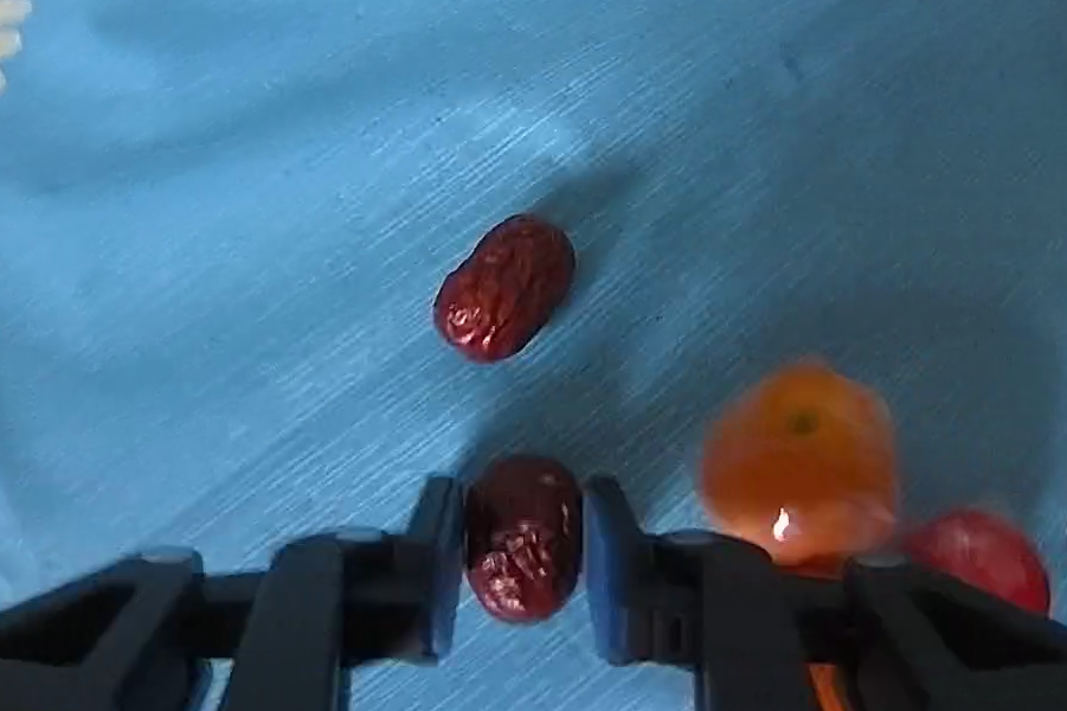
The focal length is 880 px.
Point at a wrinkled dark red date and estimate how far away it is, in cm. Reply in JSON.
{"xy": [495, 301], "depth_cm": 17.0}
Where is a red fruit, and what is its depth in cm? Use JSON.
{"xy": [976, 548], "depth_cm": 13.4}
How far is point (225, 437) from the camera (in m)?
0.171
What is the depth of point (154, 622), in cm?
7.8
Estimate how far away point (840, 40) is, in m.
0.215
